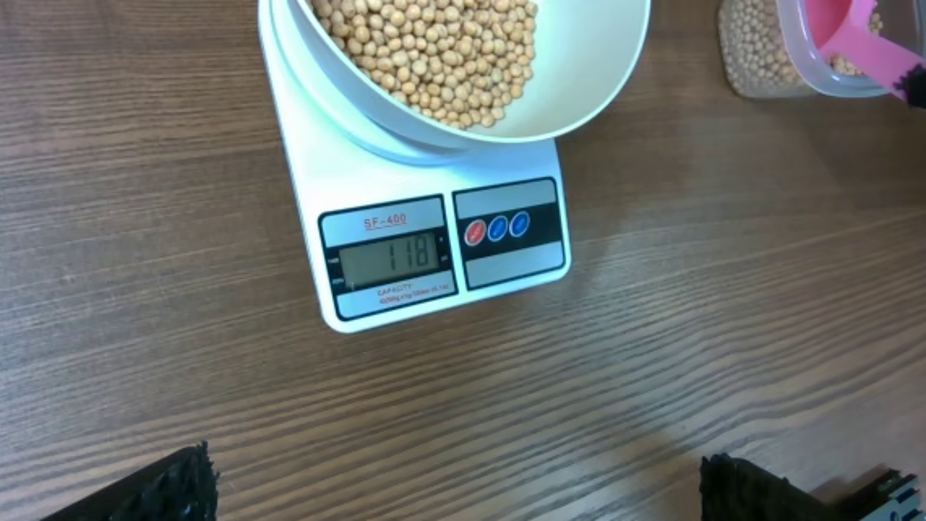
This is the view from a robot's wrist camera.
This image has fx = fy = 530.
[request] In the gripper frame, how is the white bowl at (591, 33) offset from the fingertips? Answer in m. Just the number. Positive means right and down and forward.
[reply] [0.06, -0.07, 0.22]
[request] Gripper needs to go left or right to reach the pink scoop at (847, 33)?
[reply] right
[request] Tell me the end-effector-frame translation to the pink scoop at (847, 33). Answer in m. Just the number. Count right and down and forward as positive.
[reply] [0.23, -0.07, 0.29]
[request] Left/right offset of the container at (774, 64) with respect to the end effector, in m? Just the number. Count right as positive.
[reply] 0.21
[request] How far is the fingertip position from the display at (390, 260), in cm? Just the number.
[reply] 19
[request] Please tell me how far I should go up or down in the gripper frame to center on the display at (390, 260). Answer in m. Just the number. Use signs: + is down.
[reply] 0.03
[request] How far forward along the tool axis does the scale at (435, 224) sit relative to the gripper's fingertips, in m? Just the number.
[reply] 0.20
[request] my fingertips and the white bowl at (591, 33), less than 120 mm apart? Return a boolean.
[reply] false
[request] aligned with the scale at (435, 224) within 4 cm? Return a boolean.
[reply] true
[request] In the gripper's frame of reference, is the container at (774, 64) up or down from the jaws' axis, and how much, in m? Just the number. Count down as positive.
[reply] -0.06
